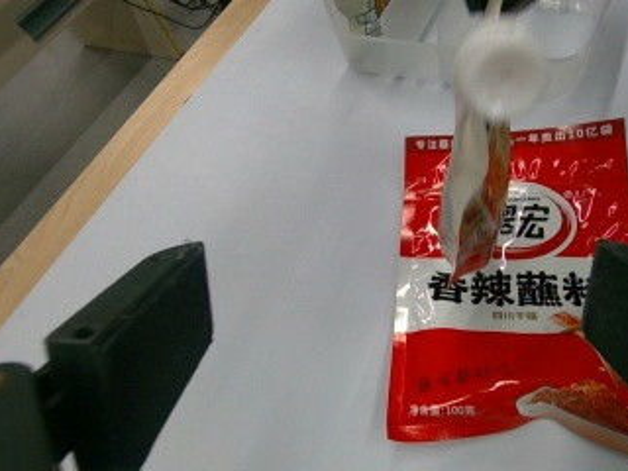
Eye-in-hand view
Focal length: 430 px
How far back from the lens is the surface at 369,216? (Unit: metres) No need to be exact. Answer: Somewhere near 0.34 metres.
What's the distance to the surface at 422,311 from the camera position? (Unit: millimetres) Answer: About 276 millimetres from the camera.
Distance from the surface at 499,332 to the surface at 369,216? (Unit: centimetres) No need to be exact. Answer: That's roughly 13 centimetres.
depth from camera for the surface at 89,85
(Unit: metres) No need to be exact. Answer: The surface at 89,85 sits about 1.73 metres away.
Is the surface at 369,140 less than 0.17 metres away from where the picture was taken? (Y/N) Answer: N
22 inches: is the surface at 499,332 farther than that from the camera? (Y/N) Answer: N
